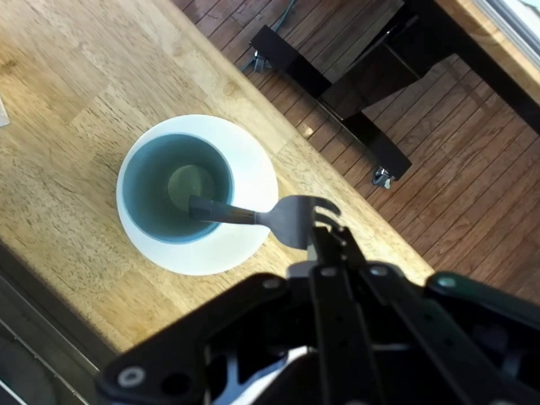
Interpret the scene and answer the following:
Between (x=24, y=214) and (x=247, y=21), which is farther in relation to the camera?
(x=247, y=21)

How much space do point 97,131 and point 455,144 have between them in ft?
4.474

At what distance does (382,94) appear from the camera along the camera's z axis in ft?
3.051

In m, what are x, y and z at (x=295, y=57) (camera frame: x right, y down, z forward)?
(0.076, -0.436, 1.246)

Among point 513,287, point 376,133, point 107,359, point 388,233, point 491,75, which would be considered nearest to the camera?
point 107,359

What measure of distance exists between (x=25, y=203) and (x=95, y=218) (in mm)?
76

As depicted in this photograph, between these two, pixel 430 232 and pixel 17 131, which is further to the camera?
pixel 430 232

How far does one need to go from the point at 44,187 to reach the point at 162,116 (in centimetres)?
14.9

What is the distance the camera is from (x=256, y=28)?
1373 millimetres

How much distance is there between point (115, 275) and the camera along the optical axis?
45.4 cm

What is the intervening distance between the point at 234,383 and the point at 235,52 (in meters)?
1.379

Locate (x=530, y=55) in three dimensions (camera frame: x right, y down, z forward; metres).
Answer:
(0.332, -0.188, 0.541)

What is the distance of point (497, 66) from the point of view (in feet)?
1.933

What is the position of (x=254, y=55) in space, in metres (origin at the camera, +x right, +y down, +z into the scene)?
(-0.052, -0.485, 1.360)

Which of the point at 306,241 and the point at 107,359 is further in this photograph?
the point at 107,359

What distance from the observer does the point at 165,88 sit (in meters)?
0.451

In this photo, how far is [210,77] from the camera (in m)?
0.455

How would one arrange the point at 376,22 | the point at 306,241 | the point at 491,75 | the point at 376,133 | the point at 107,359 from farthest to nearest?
the point at 376,22, the point at 376,133, the point at 491,75, the point at 107,359, the point at 306,241

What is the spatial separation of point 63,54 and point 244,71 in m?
0.977

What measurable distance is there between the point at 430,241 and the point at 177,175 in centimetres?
127.4

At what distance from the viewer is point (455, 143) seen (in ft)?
4.928

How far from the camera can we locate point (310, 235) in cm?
16.5

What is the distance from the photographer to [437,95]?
148.6 centimetres
